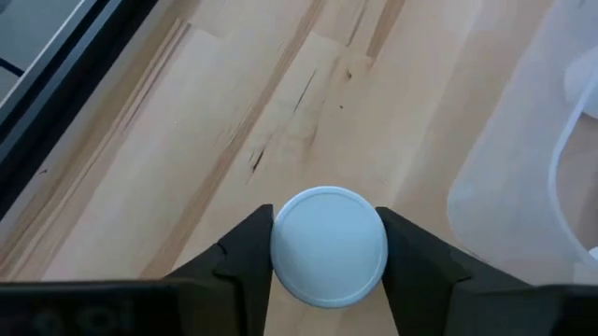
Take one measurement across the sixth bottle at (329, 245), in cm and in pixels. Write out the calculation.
Physical size ≈ 3.6 cm
Opposite edges: (329, 186), (329, 307)
Apparent size = 307 - 186 = 121 px
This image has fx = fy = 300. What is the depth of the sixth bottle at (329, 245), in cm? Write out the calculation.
Distance = focal length × physical size / apparent size = 300 × 3.6 / 121 = 8.9 cm
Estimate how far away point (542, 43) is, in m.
0.183
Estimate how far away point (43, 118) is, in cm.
16.1
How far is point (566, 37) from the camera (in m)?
0.183
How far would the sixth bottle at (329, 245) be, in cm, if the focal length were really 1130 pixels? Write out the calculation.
Distance = focal length × physical size / apparent size = 1130 × 3.6 / 121 = 33.6 cm
